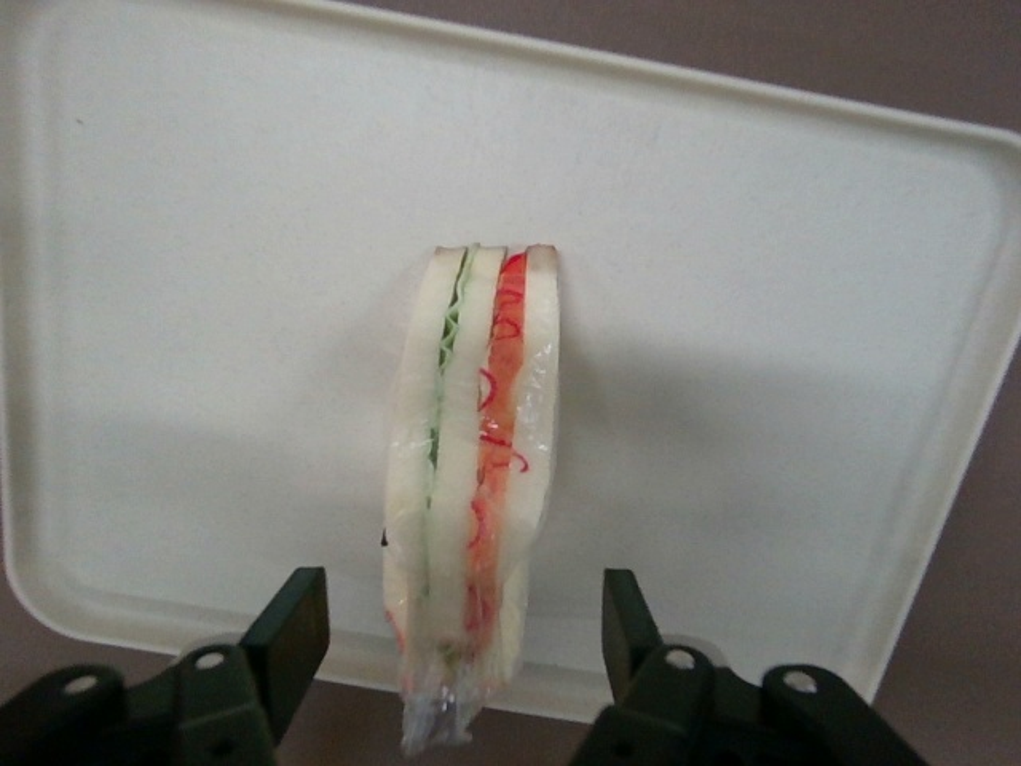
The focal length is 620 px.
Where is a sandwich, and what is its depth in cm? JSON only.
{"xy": [473, 479], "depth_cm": 17.3}
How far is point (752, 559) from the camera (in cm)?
26.3
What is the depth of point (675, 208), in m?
0.227
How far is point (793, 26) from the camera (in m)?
0.211
